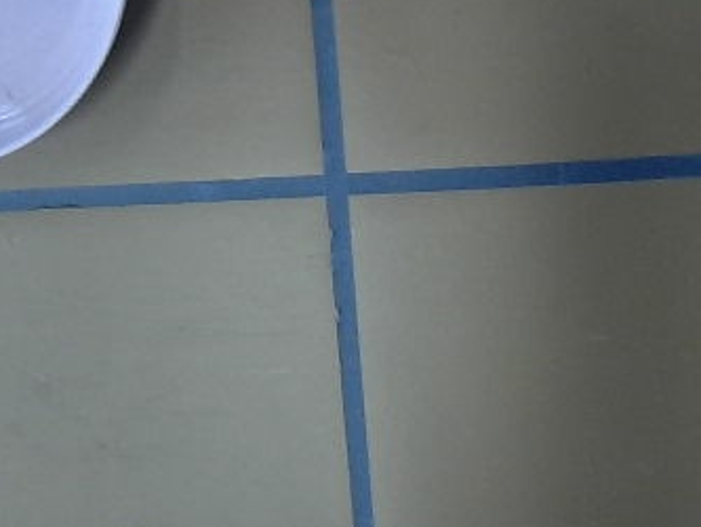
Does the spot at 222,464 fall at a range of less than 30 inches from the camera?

Yes

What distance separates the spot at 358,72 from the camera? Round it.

16 inches

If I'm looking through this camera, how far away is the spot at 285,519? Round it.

19 inches

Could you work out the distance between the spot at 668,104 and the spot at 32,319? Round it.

12 inches

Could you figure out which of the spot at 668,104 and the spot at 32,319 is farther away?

The spot at 32,319

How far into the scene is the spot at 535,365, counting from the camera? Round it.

17 inches

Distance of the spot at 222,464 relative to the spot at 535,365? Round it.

6 inches

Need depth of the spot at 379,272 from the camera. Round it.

17 inches

